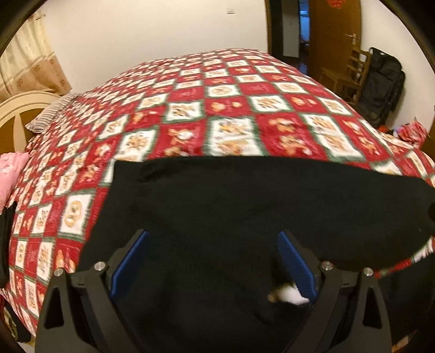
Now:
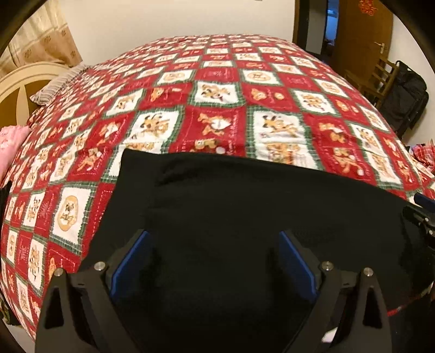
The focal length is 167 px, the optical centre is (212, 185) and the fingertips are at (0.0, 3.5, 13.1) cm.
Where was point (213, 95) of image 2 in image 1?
[181, 113]
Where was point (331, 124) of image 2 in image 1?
[281, 119]
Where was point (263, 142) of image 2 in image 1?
[216, 143]
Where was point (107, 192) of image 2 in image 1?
[104, 193]
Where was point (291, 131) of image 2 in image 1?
[242, 130]
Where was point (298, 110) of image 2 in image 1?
[251, 113]
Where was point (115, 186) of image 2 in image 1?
[109, 188]
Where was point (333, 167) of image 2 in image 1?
[278, 151]
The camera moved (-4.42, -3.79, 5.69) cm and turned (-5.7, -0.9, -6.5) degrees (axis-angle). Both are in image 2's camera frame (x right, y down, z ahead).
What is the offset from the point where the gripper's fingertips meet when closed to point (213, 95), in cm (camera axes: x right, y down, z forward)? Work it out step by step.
Same point in image 1: (181, 113)
Lens distortion: too large to triangulate
Estimated depth ~ 26.3 cm
Right of the camera ~ 0.1 cm
Down from the camera ~ -15.9 cm
From the fingertips = (right, down, depth) - fingertips = (0.1, -15.9, 26.3) - (0.0, 3.5, 13.1) = (0.1, -19.4, 13.2) cm
Between the fingers? no
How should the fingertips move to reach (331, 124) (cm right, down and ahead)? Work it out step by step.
Same point in image 1: (281, 119)
Lens distortion: too large to triangulate
Estimated depth ~ 21.1 cm
Right of the camera ~ 19.6 cm
Down from the camera ~ -10.0 cm
From the fingertips = (right, down, depth) - fingertips = (19.6, -10.0, 21.1) - (0.0, 3.5, 13.1) = (19.6, -13.5, 8.0) cm
Between the fingers? no
